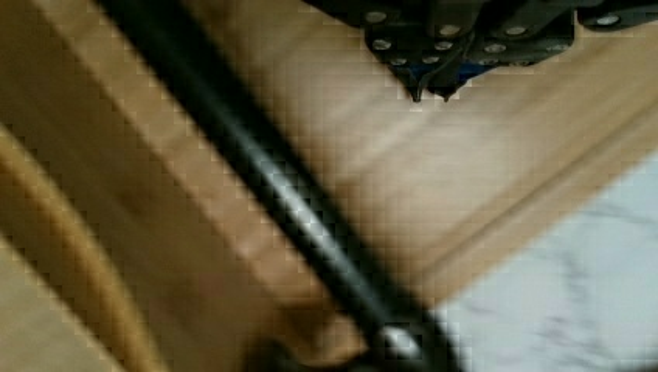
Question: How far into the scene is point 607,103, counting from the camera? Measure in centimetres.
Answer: About 19.4 cm

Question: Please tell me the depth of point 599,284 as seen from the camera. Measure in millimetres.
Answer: About 226 mm

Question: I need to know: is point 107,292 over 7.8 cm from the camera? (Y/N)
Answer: Y

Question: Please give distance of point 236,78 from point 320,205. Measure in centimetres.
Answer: About 4.5 cm

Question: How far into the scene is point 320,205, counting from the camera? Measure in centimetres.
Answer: About 14.4 cm

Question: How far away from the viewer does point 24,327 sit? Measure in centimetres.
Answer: About 21.3 cm

